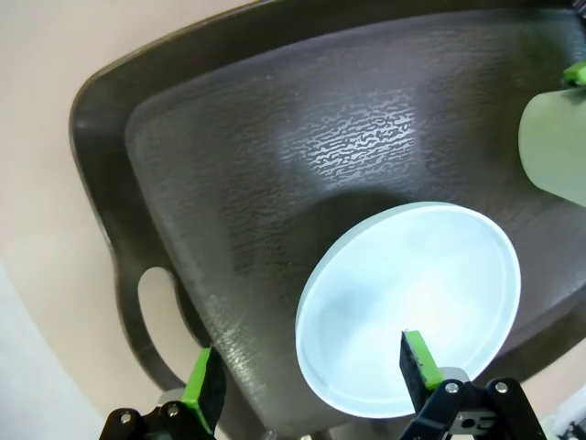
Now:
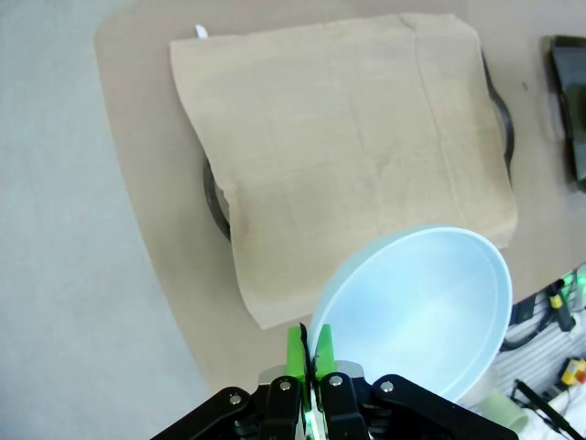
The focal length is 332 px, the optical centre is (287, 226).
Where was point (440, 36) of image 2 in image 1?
out of view
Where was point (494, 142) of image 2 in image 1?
out of view
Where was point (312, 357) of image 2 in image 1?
on the gripper
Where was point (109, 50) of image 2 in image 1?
out of view
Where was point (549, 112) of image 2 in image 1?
out of view
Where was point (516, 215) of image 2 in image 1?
out of view
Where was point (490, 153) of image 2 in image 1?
out of view
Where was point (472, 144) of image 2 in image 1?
out of view
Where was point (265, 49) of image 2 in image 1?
out of view
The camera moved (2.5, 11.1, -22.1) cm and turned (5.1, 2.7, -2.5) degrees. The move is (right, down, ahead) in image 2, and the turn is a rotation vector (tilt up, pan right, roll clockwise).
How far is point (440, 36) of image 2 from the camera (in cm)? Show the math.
Match in image 1: out of view, so can't triangulate
Depth by eye ~ 40.6 cm
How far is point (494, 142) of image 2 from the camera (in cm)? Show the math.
Match in image 1: out of view, so can't triangulate
Depth by eye ~ 46.1 cm
